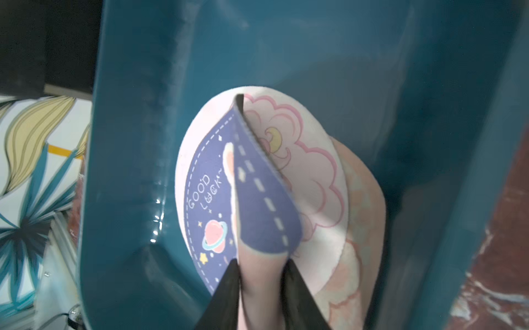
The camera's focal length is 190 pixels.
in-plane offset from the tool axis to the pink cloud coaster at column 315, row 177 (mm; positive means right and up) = (37, 22)
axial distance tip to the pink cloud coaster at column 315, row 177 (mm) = 48
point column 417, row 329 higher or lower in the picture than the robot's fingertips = lower
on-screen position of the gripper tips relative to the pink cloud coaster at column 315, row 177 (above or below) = below
